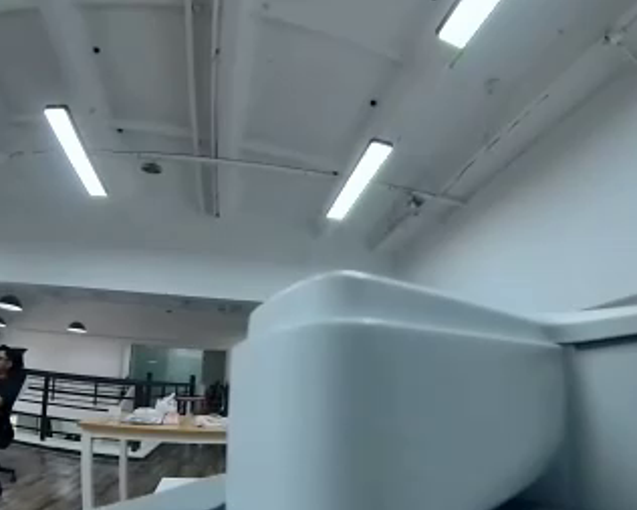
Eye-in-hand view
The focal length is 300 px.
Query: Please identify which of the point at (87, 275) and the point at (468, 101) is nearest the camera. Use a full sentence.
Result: Measured from the camera, the closer of the point at (87, 275) and the point at (468, 101) is the point at (468, 101).
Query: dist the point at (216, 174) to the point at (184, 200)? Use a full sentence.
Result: A string stretched from the point at (216, 174) to the point at (184, 200) would measure 0.91 metres.
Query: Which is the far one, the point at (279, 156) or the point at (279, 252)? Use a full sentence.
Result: From the camera's viewpoint, the farther of the point at (279, 156) and the point at (279, 252) is the point at (279, 252).
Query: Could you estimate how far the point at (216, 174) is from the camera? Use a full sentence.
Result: In this image, the depth of the point at (216, 174) is roughly 3.38 metres.
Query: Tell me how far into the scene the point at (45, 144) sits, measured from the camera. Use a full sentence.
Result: From the lens, the point at (45, 144) is about 2.75 metres away.
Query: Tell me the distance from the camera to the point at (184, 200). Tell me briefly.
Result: The point at (184, 200) is at a depth of 3.98 metres.
